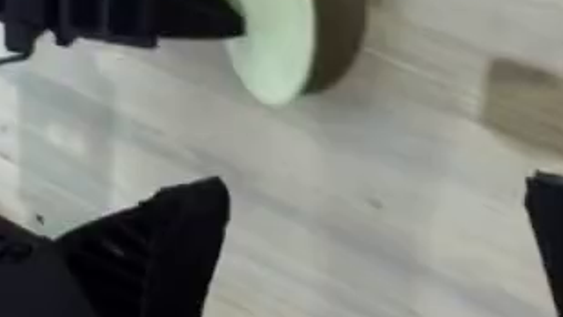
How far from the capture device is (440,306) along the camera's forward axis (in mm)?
423

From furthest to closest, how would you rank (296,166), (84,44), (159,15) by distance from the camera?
(84,44)
(296,166)
(159,15)

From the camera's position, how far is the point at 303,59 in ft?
1.243

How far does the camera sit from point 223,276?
0.520 metres

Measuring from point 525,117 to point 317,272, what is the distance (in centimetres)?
18.7

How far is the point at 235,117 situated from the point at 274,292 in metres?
0.132

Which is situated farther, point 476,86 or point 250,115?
point 250,115

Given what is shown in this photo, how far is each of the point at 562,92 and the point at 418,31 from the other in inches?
3.52

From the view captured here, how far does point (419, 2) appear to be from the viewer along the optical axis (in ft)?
1.234

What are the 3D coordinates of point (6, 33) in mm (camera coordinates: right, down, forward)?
(-150, -69, 390)

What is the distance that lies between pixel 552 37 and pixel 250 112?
8.23 inches

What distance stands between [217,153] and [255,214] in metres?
0.051

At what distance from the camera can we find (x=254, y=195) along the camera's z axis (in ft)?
1.580

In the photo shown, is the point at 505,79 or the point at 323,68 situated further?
the point at 323,68

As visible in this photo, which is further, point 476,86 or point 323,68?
point 323,68

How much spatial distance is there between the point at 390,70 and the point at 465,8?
0.060 meters

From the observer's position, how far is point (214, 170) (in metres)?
0.496

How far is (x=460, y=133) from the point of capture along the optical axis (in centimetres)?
38.4

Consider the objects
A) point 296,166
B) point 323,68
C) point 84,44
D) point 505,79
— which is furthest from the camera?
point 84,44

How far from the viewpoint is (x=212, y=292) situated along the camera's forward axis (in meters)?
0.532

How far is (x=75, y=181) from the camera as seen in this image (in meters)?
0.584

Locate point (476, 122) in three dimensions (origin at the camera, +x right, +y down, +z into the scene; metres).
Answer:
(0.113, -0.021, 0.376)

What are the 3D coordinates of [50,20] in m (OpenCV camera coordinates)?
(-0.128, -0.078, 0.394)
